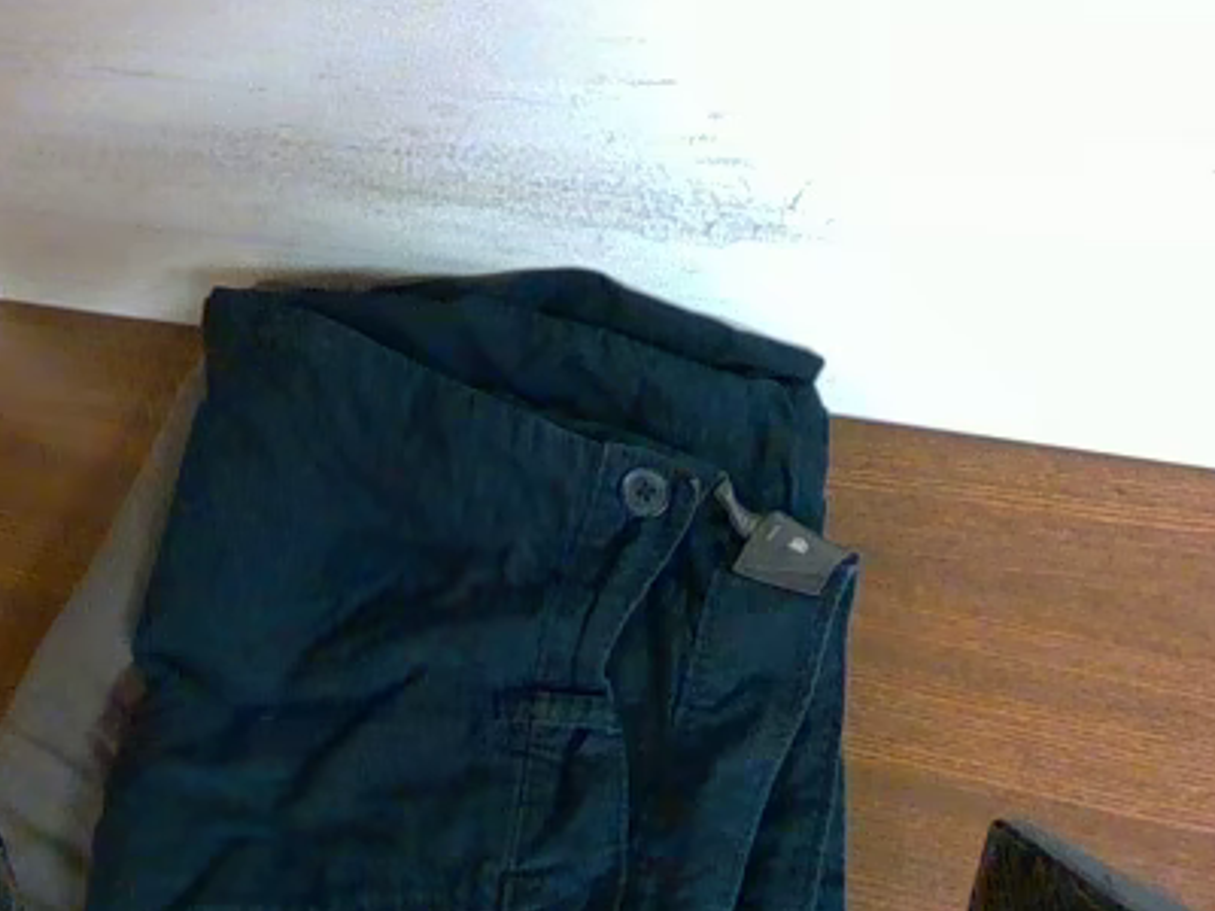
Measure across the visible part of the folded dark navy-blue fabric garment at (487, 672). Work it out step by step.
Actual size ~ 25.1 cm
Edge pixels: (135, 668), (846, 678)
Size in pixels = sqrt((846 - 135)**2 + (678 - 668)**2) = 711 px
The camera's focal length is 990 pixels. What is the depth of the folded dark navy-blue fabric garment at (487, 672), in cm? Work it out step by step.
Distance = focal length * actual size / size in pixels = 990 * 25.1 / 711 = 34.9 cm
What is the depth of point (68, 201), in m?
0.419
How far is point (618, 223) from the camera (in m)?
0.351
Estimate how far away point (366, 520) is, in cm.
36.8
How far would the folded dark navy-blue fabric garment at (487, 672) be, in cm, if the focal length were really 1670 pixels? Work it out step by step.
Distance = focal length * actual size / size in pixels = 1670 * 25.1 / 711 = 59.0 cm
